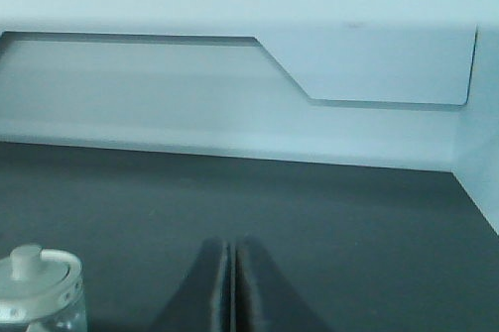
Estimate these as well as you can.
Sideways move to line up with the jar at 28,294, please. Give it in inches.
Roughly 5.8 in left.
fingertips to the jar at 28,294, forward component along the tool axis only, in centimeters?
Close to 20.2 cm.
